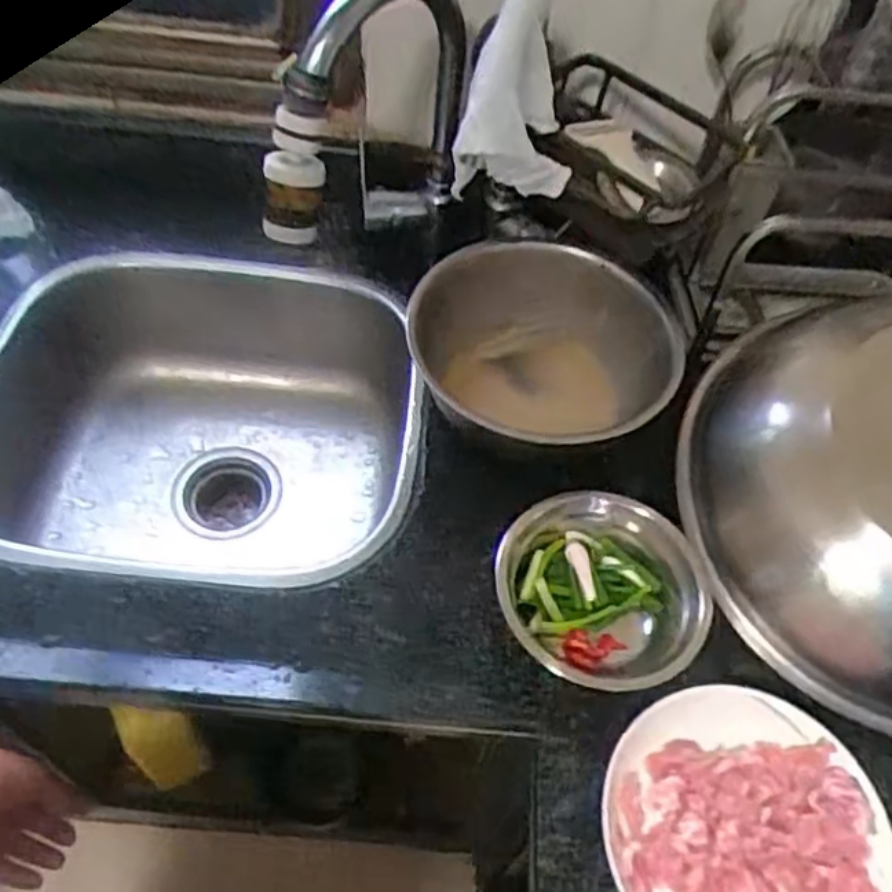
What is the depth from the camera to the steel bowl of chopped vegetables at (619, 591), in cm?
61.6
